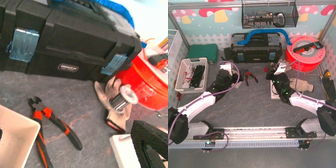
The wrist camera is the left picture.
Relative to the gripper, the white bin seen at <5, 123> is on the left.
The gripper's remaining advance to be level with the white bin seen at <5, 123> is 12.8 cm.
